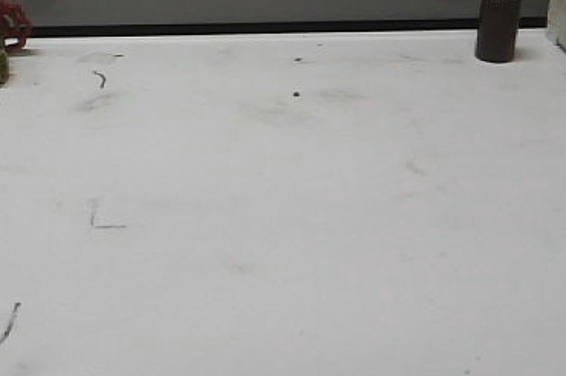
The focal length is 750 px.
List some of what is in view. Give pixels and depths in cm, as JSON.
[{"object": "dark brown cylindrical capacitor", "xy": [499, 12], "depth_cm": 57.5}]
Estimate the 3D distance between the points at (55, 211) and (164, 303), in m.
0.101
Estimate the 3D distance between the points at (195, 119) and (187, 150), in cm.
4.0
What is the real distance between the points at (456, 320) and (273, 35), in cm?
36.3
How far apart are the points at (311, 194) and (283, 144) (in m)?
0.062
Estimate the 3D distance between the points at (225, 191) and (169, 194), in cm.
3.3
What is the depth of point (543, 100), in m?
0.536
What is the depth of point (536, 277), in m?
0.362
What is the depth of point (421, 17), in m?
0.663
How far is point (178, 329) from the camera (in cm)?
33.3
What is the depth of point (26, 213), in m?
0.417
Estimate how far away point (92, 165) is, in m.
0.462
